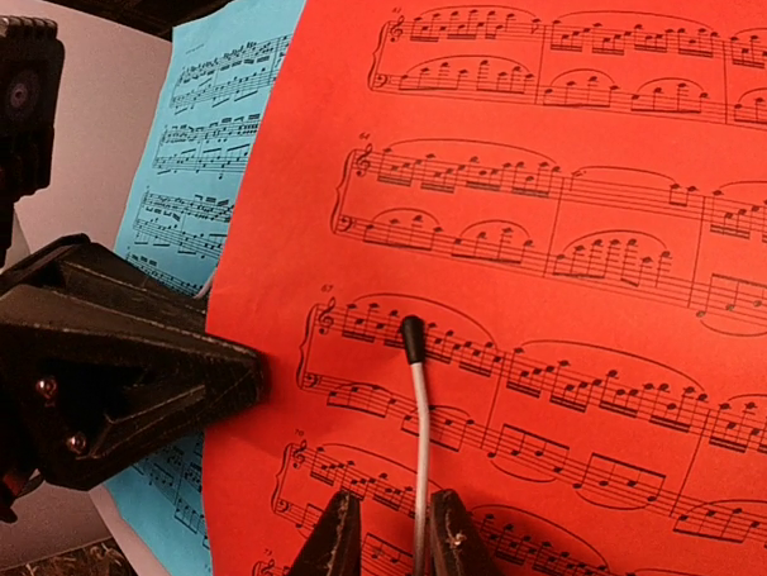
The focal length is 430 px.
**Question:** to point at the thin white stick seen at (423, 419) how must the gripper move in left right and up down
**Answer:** 0.7 centimeters right and 1.5 centimeters up to line up with the thin white stick seen at (423, 419).

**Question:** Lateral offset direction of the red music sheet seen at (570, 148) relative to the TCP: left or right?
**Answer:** Right.

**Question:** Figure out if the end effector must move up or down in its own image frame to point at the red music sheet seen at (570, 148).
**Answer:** Up, in the camera frame.

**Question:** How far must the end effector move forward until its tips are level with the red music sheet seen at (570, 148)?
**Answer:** 3.9 centimeters.

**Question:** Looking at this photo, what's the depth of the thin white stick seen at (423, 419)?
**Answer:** Estimated at 10.1 centimeters.

